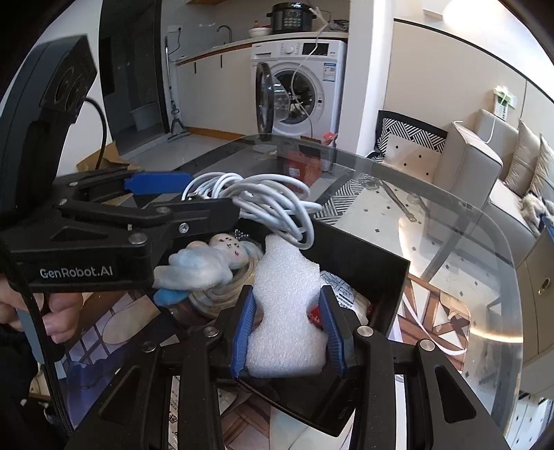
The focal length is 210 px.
From the viewpoint of this photo, pixel 157,376 is 52 mm away.
From the viewpoint of this photo, pixel 193,341 is 69 mm away.
From the viewpoint of this photo, pixel 313,63 is 828 mm away.
From the viewpoint of this photo, pixel 250,408 is 120 mm away.
